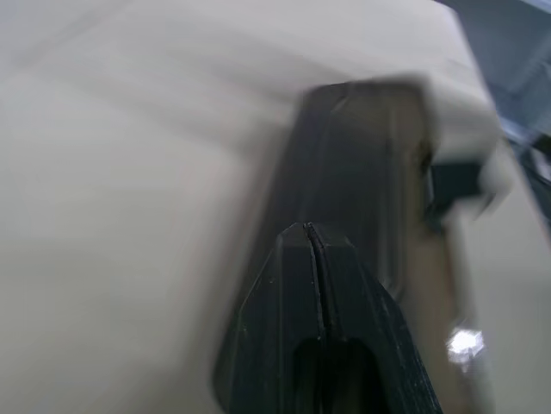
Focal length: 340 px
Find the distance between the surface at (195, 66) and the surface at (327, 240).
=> 20.9 centimeters
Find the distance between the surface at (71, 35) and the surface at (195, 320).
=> 21.6 centimeters
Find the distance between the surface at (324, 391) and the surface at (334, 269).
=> 2.2 centimeters
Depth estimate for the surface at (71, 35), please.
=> 22.8 centimeters
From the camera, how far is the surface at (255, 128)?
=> 21.3 centimeters
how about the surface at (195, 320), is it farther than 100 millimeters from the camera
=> Yep
